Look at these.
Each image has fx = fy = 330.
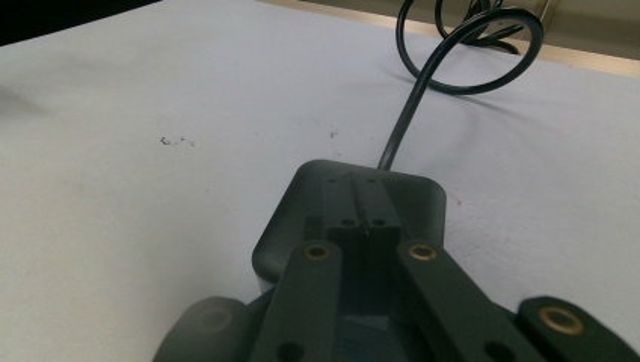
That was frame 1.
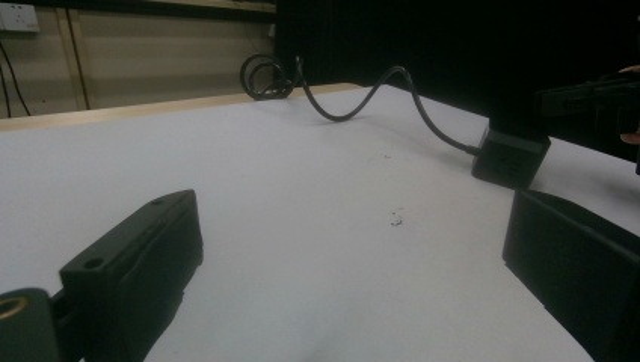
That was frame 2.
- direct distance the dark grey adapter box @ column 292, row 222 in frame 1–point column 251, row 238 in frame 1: 80 millimetres
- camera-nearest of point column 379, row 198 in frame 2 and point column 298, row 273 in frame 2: point column 298, row 273 in frame 2
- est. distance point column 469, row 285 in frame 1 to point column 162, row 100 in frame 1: 311 millimetres
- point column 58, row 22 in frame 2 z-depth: 1150 millimetres
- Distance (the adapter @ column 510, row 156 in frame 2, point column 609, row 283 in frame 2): 312 millimetres
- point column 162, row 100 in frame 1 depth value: 301 millimetres
